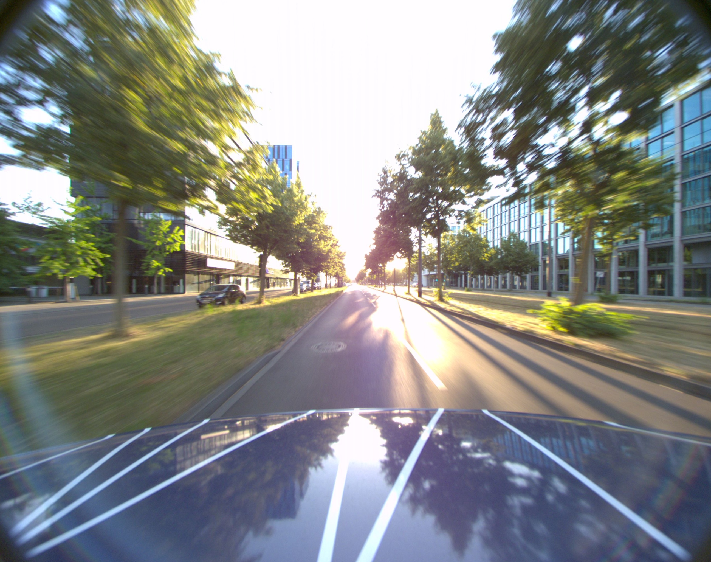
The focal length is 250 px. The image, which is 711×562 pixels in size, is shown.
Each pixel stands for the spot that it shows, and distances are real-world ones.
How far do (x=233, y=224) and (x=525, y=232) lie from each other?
65.5 m

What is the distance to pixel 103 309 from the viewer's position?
14.8 m

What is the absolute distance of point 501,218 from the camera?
6848 cm

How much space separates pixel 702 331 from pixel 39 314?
2689cm

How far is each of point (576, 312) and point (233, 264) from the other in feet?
132

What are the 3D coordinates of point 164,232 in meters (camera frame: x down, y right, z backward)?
(-4.97, -18.77, -24.36)

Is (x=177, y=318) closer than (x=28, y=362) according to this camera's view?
No

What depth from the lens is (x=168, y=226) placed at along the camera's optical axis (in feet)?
79.4

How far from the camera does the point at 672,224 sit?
31490mm

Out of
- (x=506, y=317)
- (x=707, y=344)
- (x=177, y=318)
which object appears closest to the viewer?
(x=707, y=344)

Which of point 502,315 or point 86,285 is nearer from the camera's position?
point 502,315

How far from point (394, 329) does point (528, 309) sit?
358 inches

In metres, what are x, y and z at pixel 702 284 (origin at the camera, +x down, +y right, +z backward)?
(0.09, 43.33, -31.34)

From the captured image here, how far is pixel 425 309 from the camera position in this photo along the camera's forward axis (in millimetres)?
14403

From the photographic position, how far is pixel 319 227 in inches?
969

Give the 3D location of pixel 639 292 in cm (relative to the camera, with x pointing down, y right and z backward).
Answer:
(123, 3976, -3516)

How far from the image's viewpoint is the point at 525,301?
18.7 meters

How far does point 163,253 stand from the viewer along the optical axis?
2597cm

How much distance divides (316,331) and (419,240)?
18152 mm

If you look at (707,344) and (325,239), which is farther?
(325,239)

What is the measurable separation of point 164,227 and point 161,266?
4.04 m

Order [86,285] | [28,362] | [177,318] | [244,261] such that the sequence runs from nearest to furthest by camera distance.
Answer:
[28,362]
[177,318]
[86,285]
[244,261]

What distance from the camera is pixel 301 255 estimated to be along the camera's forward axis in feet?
78.3
